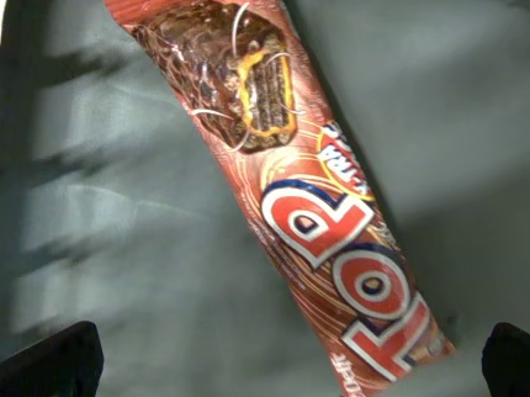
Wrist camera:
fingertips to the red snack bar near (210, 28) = 9 centimeters
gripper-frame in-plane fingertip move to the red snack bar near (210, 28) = left by 2 centimeters, then up by 7 centimeters
